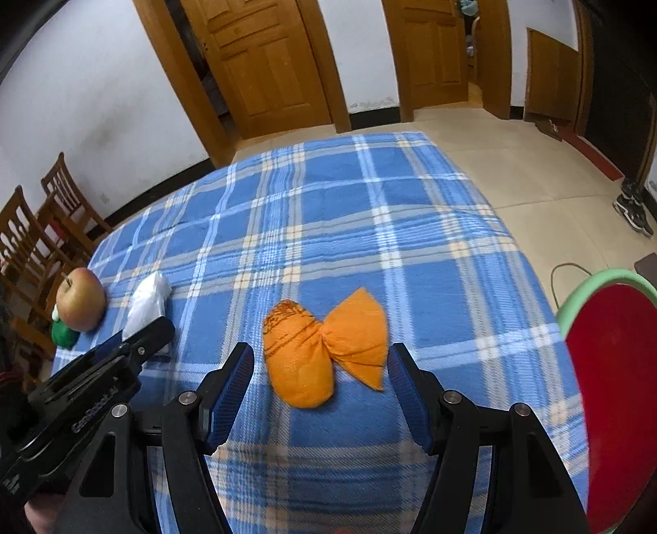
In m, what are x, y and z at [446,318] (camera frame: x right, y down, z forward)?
(0.068, 0.021, 0.128)

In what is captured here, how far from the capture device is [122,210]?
65.64 inches

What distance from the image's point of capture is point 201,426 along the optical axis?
63 millimetres

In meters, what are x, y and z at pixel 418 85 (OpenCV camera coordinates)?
(0.725, -1.485, 1.399)

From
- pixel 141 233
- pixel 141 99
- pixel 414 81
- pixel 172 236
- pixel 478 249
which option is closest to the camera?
pixel 478 249

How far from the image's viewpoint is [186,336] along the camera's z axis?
161 millimetres

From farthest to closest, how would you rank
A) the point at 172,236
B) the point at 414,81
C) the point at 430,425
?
the point at 414,81 → the point at 172,236 → the point at 430,425

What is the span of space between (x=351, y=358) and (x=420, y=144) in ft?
0.761

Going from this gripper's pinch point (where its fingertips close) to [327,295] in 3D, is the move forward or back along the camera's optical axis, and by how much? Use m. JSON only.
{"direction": "forward", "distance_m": 0.025}

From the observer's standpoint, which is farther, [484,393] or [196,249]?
[196,249]

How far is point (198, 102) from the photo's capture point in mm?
1219

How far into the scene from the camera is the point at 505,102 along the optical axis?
120.9 centimetres

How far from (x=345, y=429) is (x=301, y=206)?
0.169 meters

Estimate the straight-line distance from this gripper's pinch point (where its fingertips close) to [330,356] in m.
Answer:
0.009

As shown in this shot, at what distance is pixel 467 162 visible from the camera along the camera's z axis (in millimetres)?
1061

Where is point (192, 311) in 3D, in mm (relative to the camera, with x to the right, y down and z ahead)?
(-98, 23, 172)

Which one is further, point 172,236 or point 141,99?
point 141,99

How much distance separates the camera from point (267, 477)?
0.099m

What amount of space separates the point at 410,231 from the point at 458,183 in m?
0.076

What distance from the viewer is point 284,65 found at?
4.098 feet

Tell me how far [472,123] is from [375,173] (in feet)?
5.938

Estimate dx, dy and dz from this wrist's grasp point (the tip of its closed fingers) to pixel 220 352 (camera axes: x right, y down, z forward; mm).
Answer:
(-67, 9, 19)

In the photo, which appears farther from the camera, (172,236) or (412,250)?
(172,236)

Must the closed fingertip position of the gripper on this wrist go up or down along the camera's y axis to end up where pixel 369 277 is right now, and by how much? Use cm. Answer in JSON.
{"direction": "up", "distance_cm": 3.9}

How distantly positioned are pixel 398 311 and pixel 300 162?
19.0 cm

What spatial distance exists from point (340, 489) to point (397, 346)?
76mm

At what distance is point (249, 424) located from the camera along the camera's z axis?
119 millimetres
